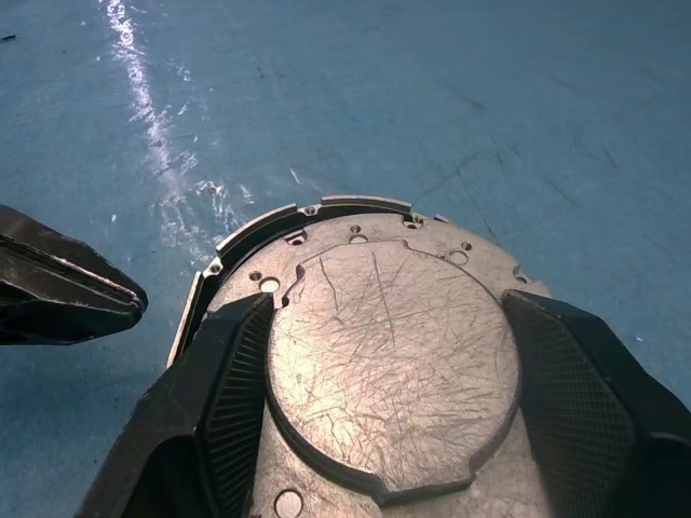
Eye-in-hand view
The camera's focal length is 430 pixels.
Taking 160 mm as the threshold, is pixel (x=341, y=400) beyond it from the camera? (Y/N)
N

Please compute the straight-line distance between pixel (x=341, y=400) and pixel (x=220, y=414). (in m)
I'd say 0.026 m.

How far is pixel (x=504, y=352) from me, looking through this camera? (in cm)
Roughly 9.3 cm.

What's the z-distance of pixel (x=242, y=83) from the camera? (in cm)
That's 22.4 cm.

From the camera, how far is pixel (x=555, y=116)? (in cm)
22.3 cm or so.

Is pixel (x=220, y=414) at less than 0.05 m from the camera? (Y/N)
N

